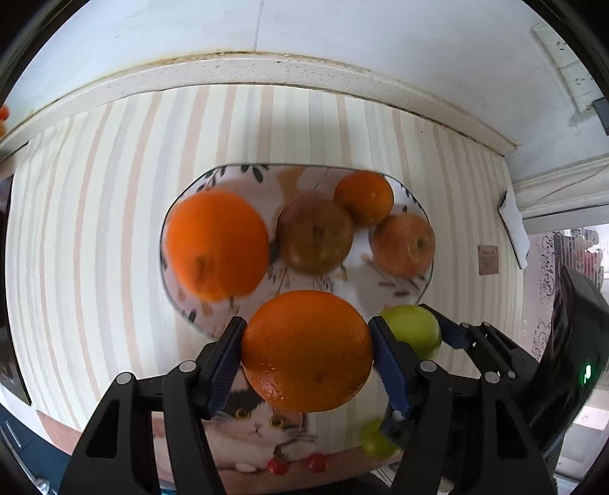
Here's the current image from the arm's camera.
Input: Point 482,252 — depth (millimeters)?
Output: 300 mm
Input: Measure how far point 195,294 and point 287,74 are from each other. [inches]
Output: 10.3 in
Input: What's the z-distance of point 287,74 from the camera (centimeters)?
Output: 21.5 cm
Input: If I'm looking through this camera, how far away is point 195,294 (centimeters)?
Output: 14.6 cm
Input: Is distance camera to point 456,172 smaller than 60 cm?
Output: yes
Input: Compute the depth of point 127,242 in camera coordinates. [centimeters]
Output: 18.7 cm
